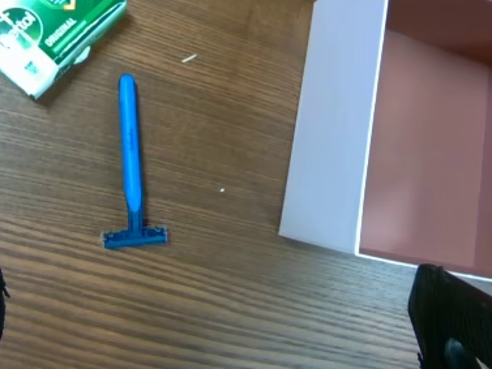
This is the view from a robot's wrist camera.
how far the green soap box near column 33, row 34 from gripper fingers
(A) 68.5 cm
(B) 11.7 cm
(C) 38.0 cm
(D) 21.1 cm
D
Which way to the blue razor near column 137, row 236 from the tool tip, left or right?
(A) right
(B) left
B
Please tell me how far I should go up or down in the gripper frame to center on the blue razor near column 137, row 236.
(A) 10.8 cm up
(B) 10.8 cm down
B
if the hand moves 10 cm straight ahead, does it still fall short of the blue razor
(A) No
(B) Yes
B
